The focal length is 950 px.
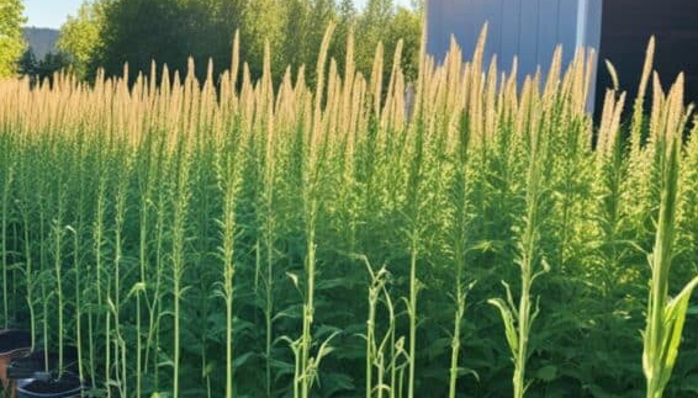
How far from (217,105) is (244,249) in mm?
1749

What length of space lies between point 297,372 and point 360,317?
0.68 meters

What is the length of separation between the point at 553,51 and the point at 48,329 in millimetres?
8049

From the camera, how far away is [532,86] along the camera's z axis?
4.47 meters

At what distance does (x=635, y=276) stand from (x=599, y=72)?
34.4ft

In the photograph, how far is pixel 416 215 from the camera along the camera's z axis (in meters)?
3.63

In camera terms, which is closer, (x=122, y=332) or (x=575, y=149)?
(x=575, y=149)

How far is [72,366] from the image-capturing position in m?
5.99

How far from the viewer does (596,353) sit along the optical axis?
3.62 metres

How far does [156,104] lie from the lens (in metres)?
6.19

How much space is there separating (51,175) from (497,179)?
3995mm

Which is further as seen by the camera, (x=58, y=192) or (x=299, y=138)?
(x=58, y=192)

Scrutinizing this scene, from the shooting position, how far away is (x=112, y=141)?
6428 mm

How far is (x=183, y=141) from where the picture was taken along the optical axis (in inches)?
195

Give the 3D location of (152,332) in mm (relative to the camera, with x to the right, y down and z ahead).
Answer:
(-1017, 689, 4848)

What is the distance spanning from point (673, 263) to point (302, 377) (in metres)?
1.65

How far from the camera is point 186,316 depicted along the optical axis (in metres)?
4.80

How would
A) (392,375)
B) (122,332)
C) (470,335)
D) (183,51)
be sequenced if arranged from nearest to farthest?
(392,375) < (470,335) < (122,332) < (183,51)

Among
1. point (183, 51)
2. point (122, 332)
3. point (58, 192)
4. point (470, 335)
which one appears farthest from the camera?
point (183, 51)

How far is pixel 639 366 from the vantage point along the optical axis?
357cm

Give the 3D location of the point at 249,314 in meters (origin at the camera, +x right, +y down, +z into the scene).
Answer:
(-0.50, 0.59, 4.78)

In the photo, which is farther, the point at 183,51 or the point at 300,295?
the point at 183,51

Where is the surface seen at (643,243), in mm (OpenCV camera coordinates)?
(1241, 190, 4143)
